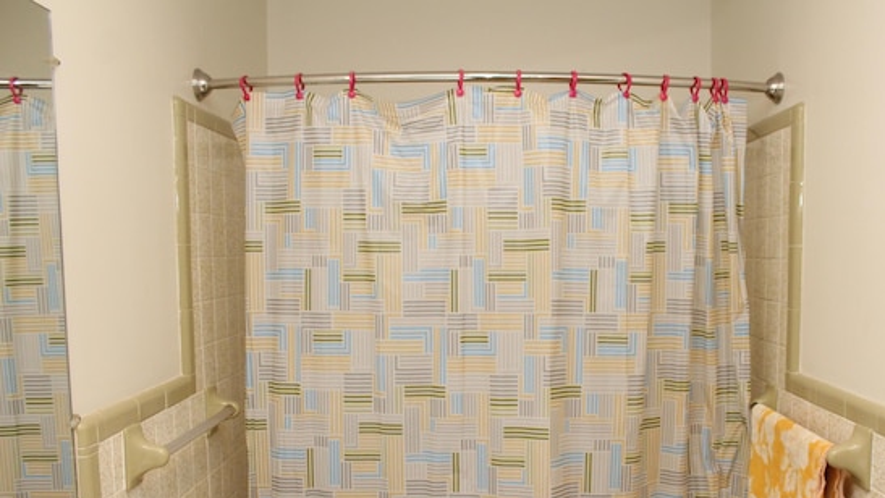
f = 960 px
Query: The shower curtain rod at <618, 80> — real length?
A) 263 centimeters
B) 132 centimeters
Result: B
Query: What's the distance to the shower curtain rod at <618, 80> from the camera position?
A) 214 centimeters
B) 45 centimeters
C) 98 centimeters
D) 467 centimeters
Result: A
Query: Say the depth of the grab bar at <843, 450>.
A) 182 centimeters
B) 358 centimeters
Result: A
